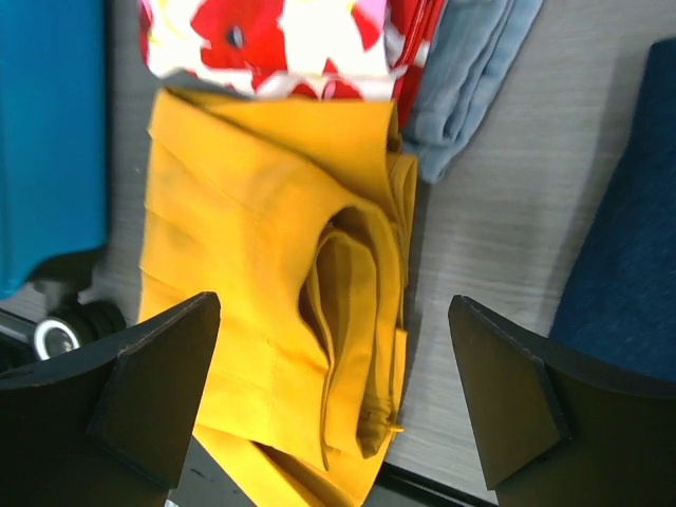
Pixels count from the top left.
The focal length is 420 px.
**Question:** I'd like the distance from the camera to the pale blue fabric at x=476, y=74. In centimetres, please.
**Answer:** It's 19.6 cm away.

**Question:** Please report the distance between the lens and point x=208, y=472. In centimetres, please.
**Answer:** Around 34.7 cm.

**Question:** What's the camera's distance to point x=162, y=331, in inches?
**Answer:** 4.2 in, roughly.

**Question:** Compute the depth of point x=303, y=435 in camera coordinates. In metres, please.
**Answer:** 0.243 m, roughly.

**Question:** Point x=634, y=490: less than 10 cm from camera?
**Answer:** Yes

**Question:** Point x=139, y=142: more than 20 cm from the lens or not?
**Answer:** Yes

